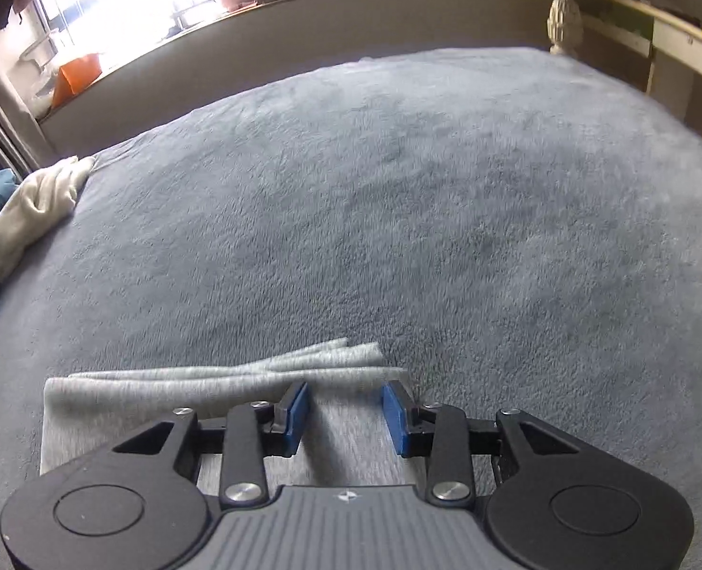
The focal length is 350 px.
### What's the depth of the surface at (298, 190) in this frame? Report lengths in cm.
Maybe 29.2 centimetres.

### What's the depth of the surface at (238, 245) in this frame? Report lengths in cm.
Maybe 26.3 centimetres.

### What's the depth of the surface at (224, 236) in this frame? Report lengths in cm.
Maybe 27.4 centimetres.

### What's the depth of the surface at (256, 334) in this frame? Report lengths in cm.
Maybe 20.3 centimetres.

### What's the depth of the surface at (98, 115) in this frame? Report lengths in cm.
Maybe 98.2 centimetres.

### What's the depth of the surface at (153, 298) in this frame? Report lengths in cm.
Maybe 24.9 centimetres.

